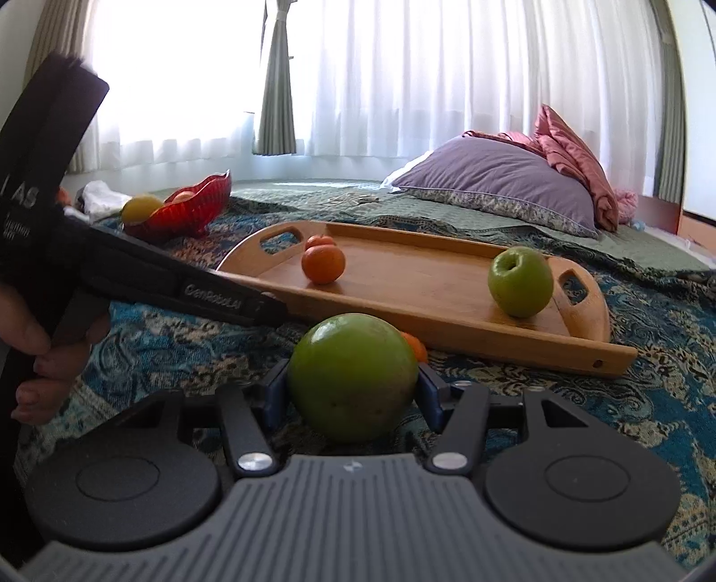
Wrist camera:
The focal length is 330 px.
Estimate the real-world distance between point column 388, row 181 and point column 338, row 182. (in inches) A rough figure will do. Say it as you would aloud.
Twenty inches.
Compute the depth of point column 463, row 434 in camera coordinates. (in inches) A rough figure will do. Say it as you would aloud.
Three inches.
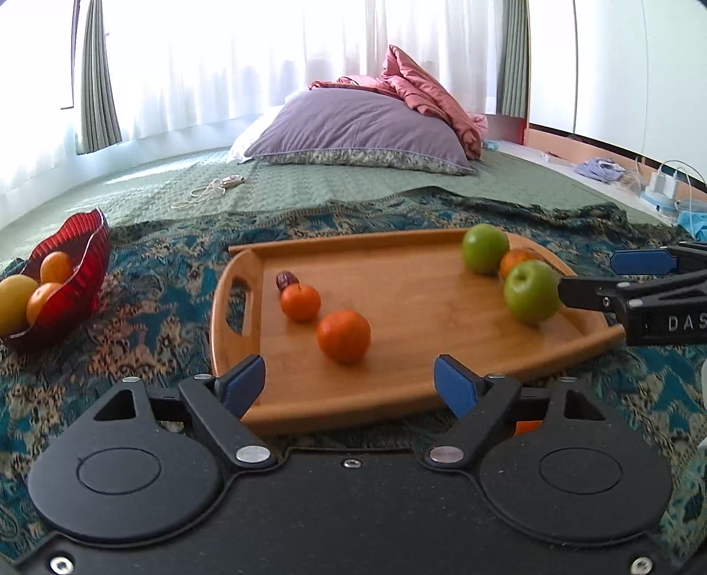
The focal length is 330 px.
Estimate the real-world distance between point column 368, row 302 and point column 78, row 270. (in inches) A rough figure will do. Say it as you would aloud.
Twelve inches.
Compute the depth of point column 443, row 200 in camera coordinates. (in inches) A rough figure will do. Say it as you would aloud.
Twenty-three inches.
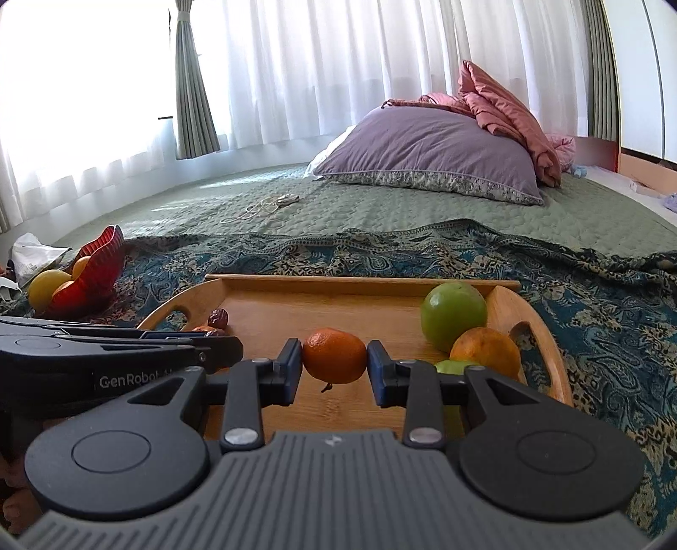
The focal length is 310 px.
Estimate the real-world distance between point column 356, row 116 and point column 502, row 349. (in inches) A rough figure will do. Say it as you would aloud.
Fifty-nine inches.
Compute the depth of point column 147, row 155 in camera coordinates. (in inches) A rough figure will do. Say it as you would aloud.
Fifty-two inches.
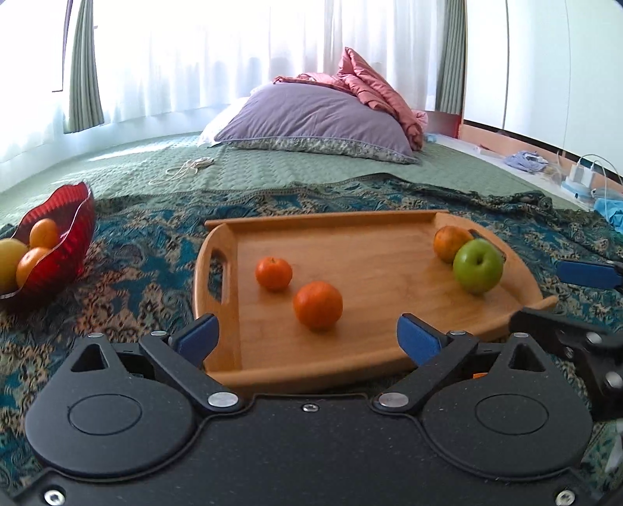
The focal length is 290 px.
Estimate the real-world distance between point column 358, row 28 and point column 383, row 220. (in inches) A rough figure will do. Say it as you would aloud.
Sixty inches.
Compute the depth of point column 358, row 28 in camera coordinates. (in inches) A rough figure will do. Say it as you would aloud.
Fifty-two inches.
